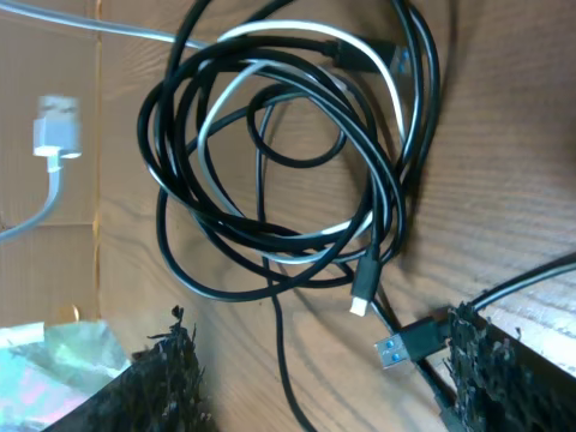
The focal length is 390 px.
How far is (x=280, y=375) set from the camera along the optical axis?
0.287 metres

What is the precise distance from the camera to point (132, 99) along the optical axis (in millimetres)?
600

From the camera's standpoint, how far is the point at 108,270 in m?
0.782

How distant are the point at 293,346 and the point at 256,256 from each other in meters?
0.075

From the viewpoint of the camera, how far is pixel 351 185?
220mm

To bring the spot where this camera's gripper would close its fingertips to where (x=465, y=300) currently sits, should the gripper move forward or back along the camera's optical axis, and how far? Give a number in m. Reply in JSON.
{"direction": "forward", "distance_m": 0.069}

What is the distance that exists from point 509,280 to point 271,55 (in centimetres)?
13.6

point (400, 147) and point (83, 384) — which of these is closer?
point (400, 147)

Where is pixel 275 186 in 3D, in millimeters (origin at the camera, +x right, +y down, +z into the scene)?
(-9, -21, 285)

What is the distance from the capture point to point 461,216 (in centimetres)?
16.4

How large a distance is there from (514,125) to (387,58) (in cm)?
7.7

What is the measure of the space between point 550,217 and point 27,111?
87.3 centimetres

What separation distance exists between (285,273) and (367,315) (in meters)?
0.080

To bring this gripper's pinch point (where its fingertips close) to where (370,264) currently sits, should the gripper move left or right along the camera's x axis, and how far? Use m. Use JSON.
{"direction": "right", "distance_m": 0.033}

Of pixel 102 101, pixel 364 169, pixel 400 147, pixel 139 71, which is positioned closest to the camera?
pixel 400 147

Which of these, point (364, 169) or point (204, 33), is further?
point (204, 33)

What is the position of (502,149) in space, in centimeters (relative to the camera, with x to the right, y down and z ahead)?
(8.5, -2.6, 14.9)

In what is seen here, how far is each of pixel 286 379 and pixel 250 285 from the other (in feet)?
0.258

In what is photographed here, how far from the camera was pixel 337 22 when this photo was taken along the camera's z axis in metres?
0.225

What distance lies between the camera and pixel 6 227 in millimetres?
765

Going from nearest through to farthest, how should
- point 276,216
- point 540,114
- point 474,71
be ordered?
1. point 540,114
2. point 474,71
3. point 276,216

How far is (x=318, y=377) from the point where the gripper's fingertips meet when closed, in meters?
0.170

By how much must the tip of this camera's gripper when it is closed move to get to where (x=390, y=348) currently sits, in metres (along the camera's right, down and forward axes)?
(0.043, 0.028, 0.086)

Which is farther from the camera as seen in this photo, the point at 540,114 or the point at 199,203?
the point at 199,203

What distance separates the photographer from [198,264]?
0.407 metres

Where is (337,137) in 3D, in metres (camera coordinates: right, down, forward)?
(0.029, -0.045, 0.222)

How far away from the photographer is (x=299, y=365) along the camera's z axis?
266 millimetres
